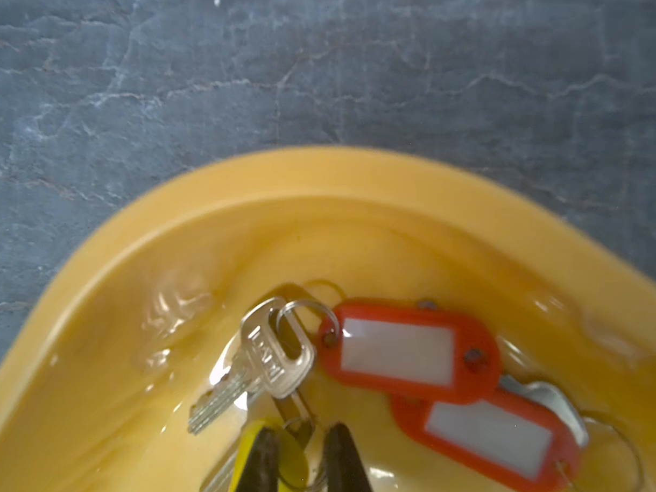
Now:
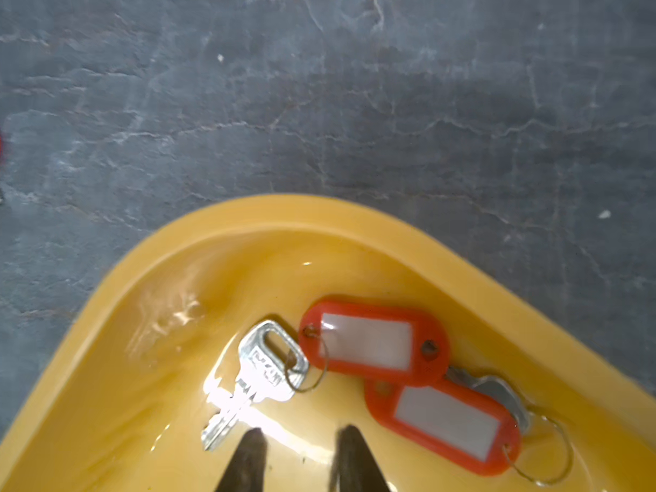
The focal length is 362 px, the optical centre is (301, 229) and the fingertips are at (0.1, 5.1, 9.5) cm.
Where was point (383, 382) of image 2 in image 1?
[412, 390]
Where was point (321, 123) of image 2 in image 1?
[339, 80]
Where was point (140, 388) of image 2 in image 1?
[125, 392]
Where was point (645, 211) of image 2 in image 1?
out of view
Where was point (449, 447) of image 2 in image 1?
[491, 463]
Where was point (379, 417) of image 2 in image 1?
[408, 429]
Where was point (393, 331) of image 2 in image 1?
[427, 332]
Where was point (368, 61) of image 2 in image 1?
[397, 3]
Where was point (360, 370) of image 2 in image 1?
[386, 384]
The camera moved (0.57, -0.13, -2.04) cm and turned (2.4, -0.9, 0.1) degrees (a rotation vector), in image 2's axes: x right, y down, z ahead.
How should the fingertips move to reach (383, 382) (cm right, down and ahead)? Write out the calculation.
Match in image 1: (412, 390)
Lens distortion: small
Corrected for the turn = (412, 390) rotated by (-2.4, 0.9, -0.1) degrees = (421, 409)
Disparity in x = 421 - 383 = 38 px
Pixels from centre = 421 - 301 = 120 px
Depth = (focal length · move right - pixels from centre · move ahead) / disparity = (362 · 0.57 - 120 · (-2.04)) / 38 = (206.34 - (-244.8)) / 38 = 451.14 / 38 = 11.9 cm
Right of the camera ≈ 2.7 cm
Down from the camera ≈ 4.7 cm
Offset = (right, down, depth) - fingertips = (2.7, 4.7, 11.9) - (0.1, 5.1, 9.5) = (2.6, -0.4, 2.4) cm
If I closed now, would that point be between the fingertips? no
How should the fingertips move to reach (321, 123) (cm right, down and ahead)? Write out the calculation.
Match in image 1: (339, 80)
Lens distortion: small
Corrected for the turn = (339, 80) rotated by (-2.4, 0.9, -0.1) degrees = (344, 97)
Disparity in y = 97 - 123 = -26 px
Pixels from centre = 97 - 229 = -132 px
Depth = (focal length · move down - pixels from centre · move ahead) / disparity = (362 · (-0.13) - (-132) · (-2.04)) / (-26) = (-47.06 - 269.28) / (-26) = -316.34 / (-26) = 12.2 cm
Right of the camera ≈ 0.7 cm
Down from the camera ≈ -3.3 cm
Offset = (right, down, depth) - fingertips = (0.7, -3.3, 12.2) - (0.1, 5.1, 9.5) = (0.6, -8.4, 2.7) cm
If I closed now, would that point be between the fingertips? no
